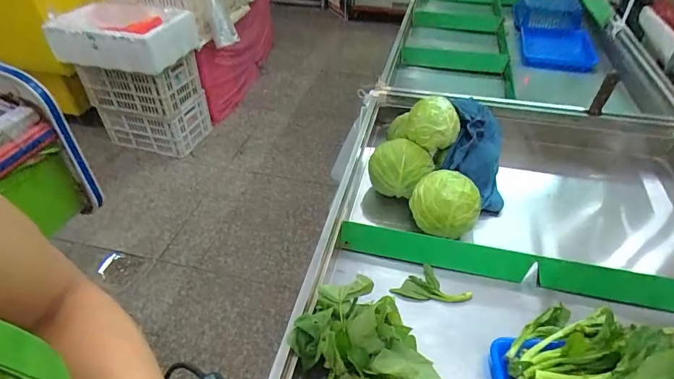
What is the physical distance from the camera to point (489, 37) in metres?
1.493

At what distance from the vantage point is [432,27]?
153.3 centimetres

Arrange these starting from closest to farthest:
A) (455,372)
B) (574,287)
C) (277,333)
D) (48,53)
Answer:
(455,372) → (574,287) → (277,333) → (48,53)

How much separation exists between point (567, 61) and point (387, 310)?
43.96 inches

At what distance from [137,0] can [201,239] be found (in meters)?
1.095

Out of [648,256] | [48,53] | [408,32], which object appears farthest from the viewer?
[48,53]

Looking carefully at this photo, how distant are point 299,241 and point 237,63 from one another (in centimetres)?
122.7

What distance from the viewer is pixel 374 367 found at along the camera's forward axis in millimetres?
528

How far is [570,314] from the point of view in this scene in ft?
2.300

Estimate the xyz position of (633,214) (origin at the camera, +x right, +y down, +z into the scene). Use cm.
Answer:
(77.1, 6.5, 105.4)

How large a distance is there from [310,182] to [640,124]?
50.68 inches

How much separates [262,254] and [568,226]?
1101 millimetres

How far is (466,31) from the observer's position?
60.37 inches

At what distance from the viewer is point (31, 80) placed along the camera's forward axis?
3.474ft

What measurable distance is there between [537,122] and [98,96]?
1.884 m

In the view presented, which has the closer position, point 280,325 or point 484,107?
point 484,107

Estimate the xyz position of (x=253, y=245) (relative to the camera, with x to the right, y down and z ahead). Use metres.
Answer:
(-0.348, 0.234, 1.688)

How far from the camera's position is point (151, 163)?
2.099 meters

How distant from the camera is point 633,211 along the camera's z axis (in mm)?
1048

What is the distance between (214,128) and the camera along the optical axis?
230.0 centimetres

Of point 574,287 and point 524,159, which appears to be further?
point 524,159

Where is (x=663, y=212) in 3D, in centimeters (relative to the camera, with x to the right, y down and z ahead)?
(82.0, 5.7, 101.7)

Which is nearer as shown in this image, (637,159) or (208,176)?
(637,159)
